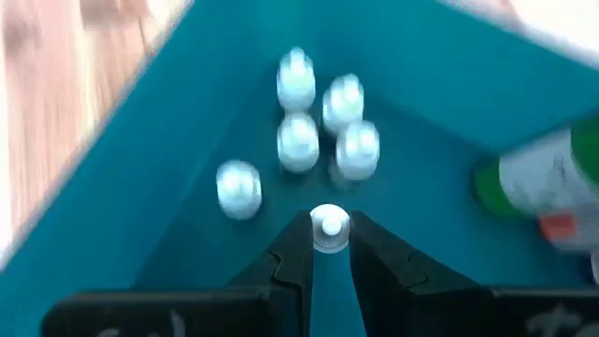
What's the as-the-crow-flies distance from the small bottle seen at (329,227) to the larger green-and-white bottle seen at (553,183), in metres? 0.086 metres
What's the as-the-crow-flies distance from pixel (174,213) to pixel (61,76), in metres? 0.104 metres
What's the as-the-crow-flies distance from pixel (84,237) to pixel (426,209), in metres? 0.151 metres
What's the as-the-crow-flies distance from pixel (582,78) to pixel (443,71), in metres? 0.048 metres
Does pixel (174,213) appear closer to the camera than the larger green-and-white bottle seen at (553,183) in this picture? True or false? false
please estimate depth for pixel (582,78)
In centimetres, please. 10.9 centimetres
